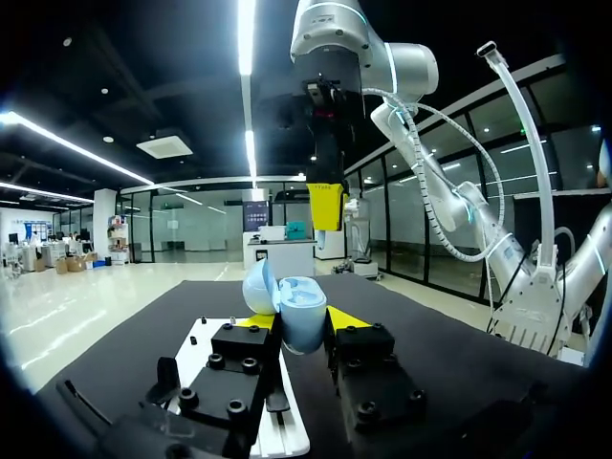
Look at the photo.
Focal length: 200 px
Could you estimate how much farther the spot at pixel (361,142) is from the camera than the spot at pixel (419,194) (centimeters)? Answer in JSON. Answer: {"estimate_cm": 61.0}
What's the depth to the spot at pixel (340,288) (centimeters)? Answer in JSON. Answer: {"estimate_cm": 61.1}
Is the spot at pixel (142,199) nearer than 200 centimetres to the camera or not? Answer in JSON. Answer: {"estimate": false}
